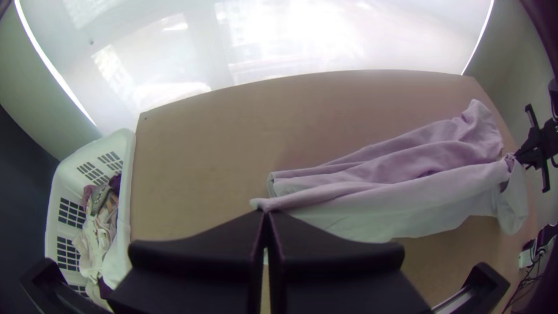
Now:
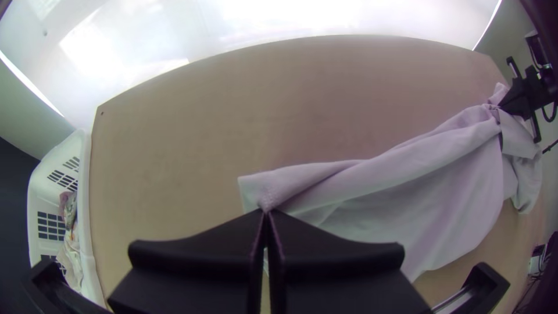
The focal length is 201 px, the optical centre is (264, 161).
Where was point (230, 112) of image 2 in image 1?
[249, 124]
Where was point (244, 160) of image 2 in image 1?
[259, 154]
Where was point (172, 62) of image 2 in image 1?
[195, 85]
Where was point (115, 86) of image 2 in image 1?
[143, 101]
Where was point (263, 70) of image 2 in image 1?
[272, 96]
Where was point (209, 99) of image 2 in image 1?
[234, 114]
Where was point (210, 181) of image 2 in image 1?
[235, 166]
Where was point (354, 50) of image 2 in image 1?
[339, 82]
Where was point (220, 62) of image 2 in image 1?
[241, 89]
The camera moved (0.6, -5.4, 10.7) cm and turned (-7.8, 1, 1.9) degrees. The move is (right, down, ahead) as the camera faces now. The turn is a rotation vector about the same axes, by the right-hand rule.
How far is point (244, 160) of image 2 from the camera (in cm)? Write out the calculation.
Match in image 1: (259, 154)
Lens distortion: small
With the camera's turn undone = (259, 154) rotated by (7.8, -1, -1.9) degrees = (255, 127)
Parallax in y = 127 - 160 = -33 px
Pixels from centre = 127 - 161 = -34 px
Depth = (focal length · move down - pixels from centre · move ahead) / parallax = (201 · (-5.4) - (-34) · 10.7) / (-33) = (-1085.4 - (-363.8)) / (-33) = -721.6 / (-33) = 21.9 cm
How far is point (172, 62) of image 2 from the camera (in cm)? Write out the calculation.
Match in image 1: (195, 85)
Lens distortion: too large to triangulate
Depth ≈ 48.8 cm
